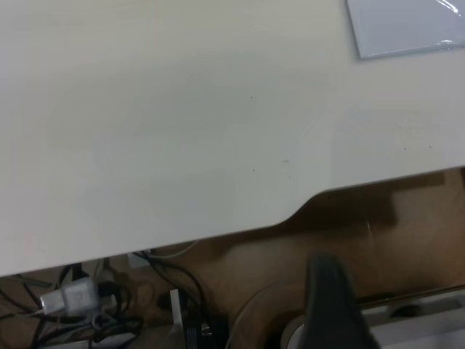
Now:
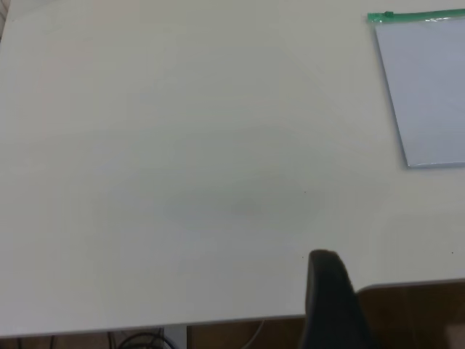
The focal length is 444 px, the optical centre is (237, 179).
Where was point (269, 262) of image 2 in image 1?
[219, 178]
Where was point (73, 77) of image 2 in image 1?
out of view
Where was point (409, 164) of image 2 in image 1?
[361, 55]
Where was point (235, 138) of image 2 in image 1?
[167, 38]
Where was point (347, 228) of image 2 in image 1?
[298, 134]
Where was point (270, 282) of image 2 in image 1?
[221, 199]
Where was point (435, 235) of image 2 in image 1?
[387, 133]
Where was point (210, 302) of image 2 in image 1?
[160, 227]
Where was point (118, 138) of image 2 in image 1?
[25, 48]
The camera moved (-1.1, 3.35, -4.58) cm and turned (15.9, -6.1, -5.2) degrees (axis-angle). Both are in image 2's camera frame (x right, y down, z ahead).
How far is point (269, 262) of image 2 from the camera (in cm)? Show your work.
Match in image 1: (219, 178)
Lens distortion: small
Corrected for the turn = (219, 178) rotated by (-15.9, 6.1, 5.2) degrees = (261, 305)
Shift in y = 305 - 262 = 43 px
Pixels from centre = 305 - 179 = 126 px
Depth = (focal length * move down - pixels from centre * move ahead) / shift = (444 * 3.35 - 126 * (-4.58)) / 43 = (1487.4 - (-577.08)) / 43 = 2064.48 / 43 = 48.0 cm
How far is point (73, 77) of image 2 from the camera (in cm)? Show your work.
Match in image 1: out of view, so can't triangulate
Estimated depth ≈ 58.9 cm
